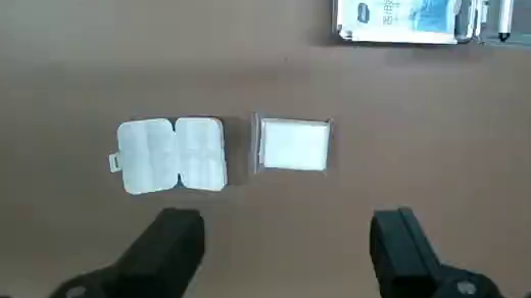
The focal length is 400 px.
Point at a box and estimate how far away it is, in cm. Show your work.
Location: (292, 145)
Opposite edges: (252, 143), (330, 146)
Apparent size = sqrt((330 - 252)^2 + (146 - 143)^2) = 78 px
Actual size ≈ 11.9 cm
Depth = focal length * actual size / apparent size = 400 * 11.9 / 78 = 61.0 cm
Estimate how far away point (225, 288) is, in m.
0.640
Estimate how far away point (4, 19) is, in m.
0.566
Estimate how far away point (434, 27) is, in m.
0.494
